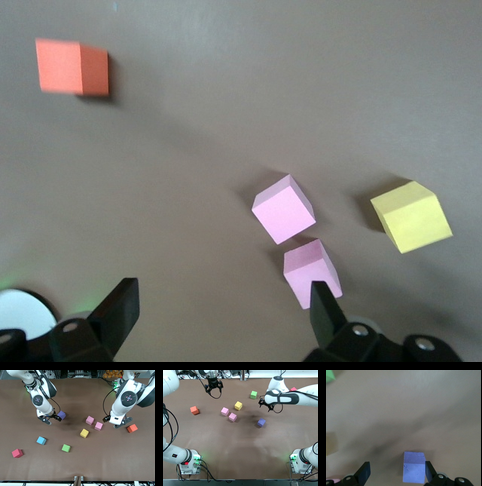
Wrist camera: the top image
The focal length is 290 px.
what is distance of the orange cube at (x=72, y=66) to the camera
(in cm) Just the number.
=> 37.3
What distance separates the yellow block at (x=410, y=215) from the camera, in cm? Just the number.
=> 35.6
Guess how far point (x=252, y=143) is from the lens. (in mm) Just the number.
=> 422
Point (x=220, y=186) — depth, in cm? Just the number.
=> 44.8
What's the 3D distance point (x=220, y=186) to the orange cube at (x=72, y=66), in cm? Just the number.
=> 25.3
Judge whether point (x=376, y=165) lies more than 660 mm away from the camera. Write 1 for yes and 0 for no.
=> 0
